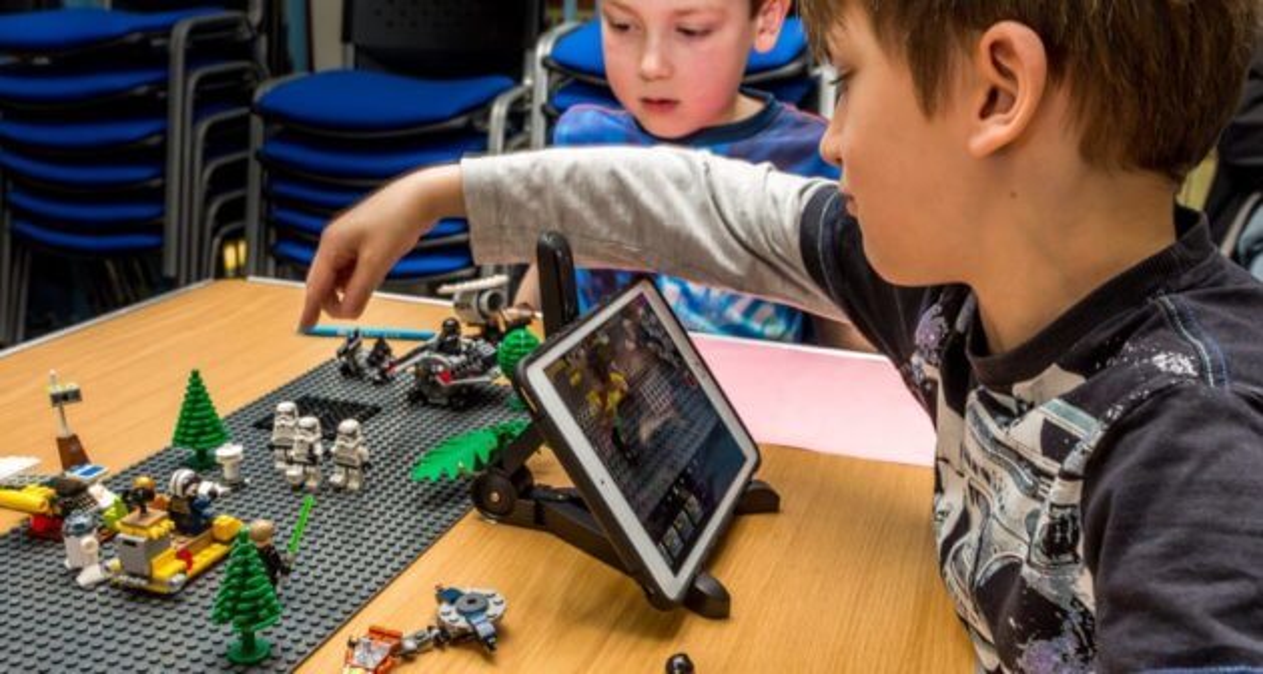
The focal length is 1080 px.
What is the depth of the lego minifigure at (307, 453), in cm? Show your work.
Edges: (311, 416), (301, 488)
Real size ~ 5.4 cm
Size in the image = sqrt((311 - 301)**2 + (488 - 416)**2) = 73 px
Depth = focal length * real size / size in the image = 1080 * 5.4 / 73 = 79.9 cm
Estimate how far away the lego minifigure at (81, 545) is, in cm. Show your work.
Edges: (75, 510), (89, 588)
Real size ~ 4.9 cm
Size in the image = sqrt((89 - 75)**2 + (588 - 510)**2) = 79 px
Depth = focal length * real size / size in the image = 1080 * 4.9 / 79 = 67.0 cm
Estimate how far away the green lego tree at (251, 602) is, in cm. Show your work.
Edges: (233, 543), (268, 656)
Real size ~ 6.5 cm
Size in the image = sqrt((268 - 233)**2 + (656 - 543)**2) = 118 px
Depth = focal length * real size / size in the image = 1080 * 6.5 / 118 = 59.5 cm
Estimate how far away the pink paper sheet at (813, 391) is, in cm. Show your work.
Edges: (693, 335), (931, 462)
Real size ~ 24.7 cm
Size in the image = sqrt((931 - 693)**2 + (462 - 335)**2) = 270 px
Depth = focal length * real size / size in the image = 1080 * 24.7 / 270 = 98.8 cm
